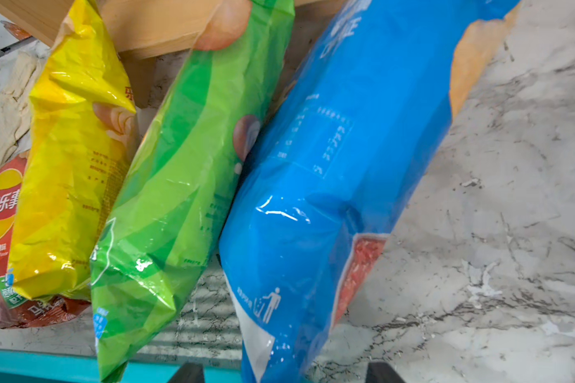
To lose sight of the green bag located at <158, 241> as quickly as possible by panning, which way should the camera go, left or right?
right
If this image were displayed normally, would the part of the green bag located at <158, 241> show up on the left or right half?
left
